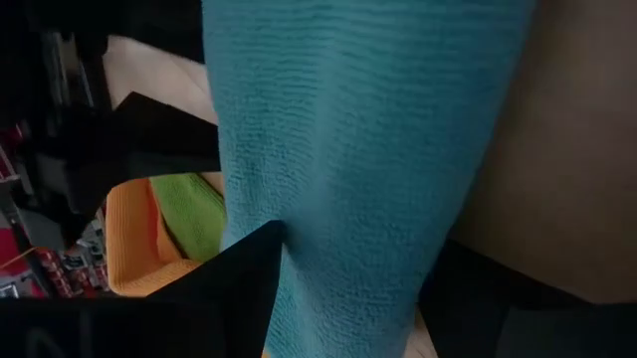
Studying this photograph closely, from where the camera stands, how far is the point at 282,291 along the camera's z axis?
0.11 metres

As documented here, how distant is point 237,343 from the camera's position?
0.06m

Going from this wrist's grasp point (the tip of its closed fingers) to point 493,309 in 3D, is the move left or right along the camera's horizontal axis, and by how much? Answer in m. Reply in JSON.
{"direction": "right", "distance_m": 0.023}

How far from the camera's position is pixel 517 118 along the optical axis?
66mm

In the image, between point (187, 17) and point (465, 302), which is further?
point (187, 17)

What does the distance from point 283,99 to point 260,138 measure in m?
0.02

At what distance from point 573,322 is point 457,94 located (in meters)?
0.04

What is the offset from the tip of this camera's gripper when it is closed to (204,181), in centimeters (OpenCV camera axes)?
(-8.6, -1.9, 10.0)

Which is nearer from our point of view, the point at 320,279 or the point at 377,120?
the point at 377,120

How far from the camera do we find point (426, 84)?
0.06 meters

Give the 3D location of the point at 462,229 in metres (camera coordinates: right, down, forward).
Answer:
(0.037, 0.012, 0.083)

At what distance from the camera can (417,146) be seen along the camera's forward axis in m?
0.07

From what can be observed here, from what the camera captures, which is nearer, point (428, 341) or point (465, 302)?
point (465, 302)

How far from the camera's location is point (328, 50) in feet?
0.25

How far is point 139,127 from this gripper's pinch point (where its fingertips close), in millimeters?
95

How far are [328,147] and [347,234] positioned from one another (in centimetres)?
2.3

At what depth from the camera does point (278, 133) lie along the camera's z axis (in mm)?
97

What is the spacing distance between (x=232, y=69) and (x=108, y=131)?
0.215 ft

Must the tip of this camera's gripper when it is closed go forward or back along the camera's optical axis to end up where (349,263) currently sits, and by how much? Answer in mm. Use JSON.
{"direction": "back", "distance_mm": 24}

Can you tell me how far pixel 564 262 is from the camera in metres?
0.07

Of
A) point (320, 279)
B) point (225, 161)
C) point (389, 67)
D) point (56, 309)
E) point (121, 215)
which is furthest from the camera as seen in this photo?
point (121, 215)

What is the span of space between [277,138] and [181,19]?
0.163 feet

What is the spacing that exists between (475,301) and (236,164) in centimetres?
8.1

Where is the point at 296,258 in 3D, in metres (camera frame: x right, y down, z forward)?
(-0.008, 0.023, 0.097)

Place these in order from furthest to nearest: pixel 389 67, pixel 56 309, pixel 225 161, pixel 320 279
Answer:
1. pixel 225 161
2. pixel 320 279
3. pixel 389 67
4. pixel 56 309

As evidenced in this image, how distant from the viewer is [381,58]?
64mm

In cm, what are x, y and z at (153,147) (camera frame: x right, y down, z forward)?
(-6.8, -1.4, 13.0)
